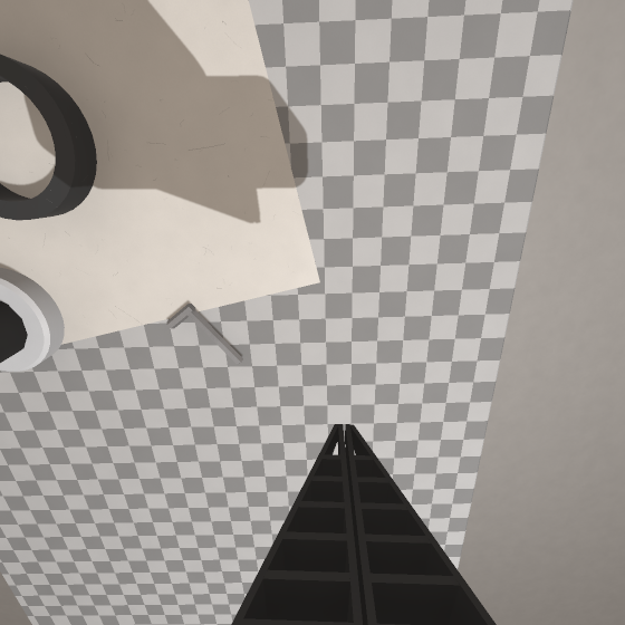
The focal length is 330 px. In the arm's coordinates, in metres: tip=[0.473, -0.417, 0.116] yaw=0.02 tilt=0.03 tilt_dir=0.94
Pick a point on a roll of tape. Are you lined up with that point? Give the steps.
Roll of tape: pixel (67, 143)
Spot straight below the gripper: (329, 299)
Gap right in the picture ≈ -0.176 m
Gap up in the picture ≈ 0.116 m
Picture right, in the arm's axes = (cos(yaw), sin(yaw)) = (cos(0.02), sin(0.02)) = (1.000, 0.020)
Picture up, in the arm's axes = (-sin(yaw), cos(yaw)) = (-0.020, 1.000)
Move = gap right · picture right + gap up · picture up = -0.176 · (1.000, 0.020) + 0.116 · (-0.020, 1.000) = (-0.178, 0.112) m
New position = tip + move = (0.473, -0.417) + (-0.178, 0.112) = (0.295, -0.305) m
Length of the move = √((-0.178)² + 0.112²) = 0.210 m
Lined up (within 0.02 m)? 0.210 ≥ 0.02, so no
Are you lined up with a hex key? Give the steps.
Hex key: pixel (205, 328)
Spot straight below the gripper: (329, 299)
Gap right in the picture ≈ -0.106 m
Gap up in the picture ≈ -0.025 m
Picture right, in the arm's axes = (cos(yaw), sin(yaw)) = (cos(0.02), sin(0.02)) = (1.000, 0.020)
Picture up, in the arm's axes = (-sin(yaw), cos(yaw)) = (-0.020, 1.000)
Move = gap right · picture right + gap up · picture up = -0.106 · (1.000, 0.020) + (-0.025) · (-0.020, 1.000) = (-0.105, -0.027) m
New position = tip + move = (0.473, -0.417) + (-0.105, -0.027) = (0.368, -0.444) m
Length of the move = √((-0.105)² + (-0.027)²) = 0.108 m
Lined up (within 0.02 m)? 0.108 ≥ 0.02, so no
